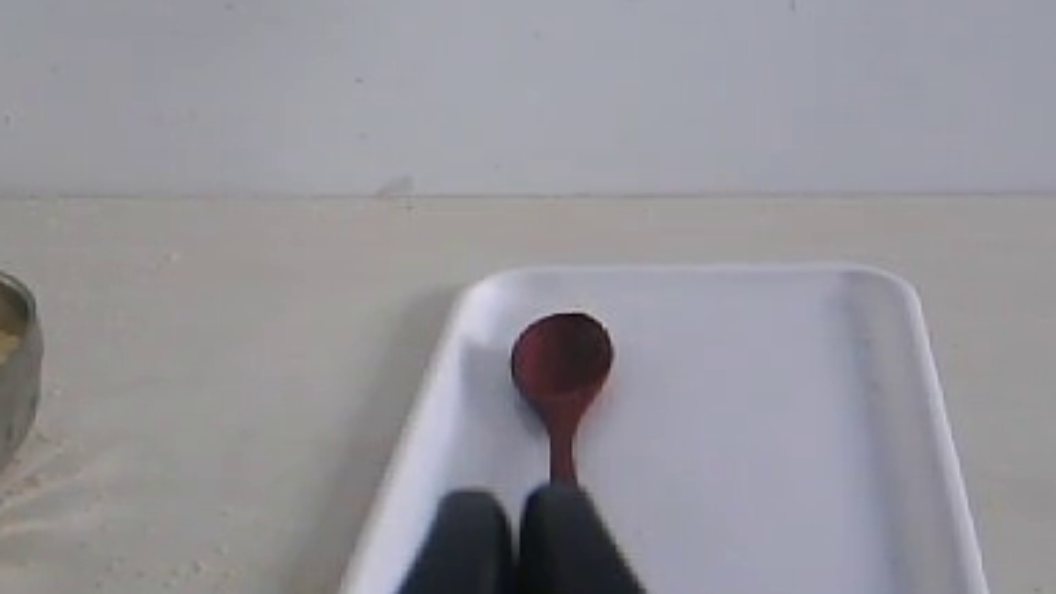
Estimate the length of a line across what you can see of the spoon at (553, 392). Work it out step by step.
Real size ≈ 3.2 cm
Edge pixels: (511, 380), (590, 404)
Size in the image = √((590 - 511)² + (404 - 380)²) = 83 px
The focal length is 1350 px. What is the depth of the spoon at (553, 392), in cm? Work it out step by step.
Depth = focal length × real size / size in the image = 1350 × 3.2 / 83 = 52.0 cm
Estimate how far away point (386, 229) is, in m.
0.69
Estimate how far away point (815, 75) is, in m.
0.65
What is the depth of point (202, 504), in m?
0.49
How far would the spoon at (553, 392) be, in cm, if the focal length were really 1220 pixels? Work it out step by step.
Depth = focal length × real size / size in the image = 1220 × 3.2 / 83 = 47.0 cm
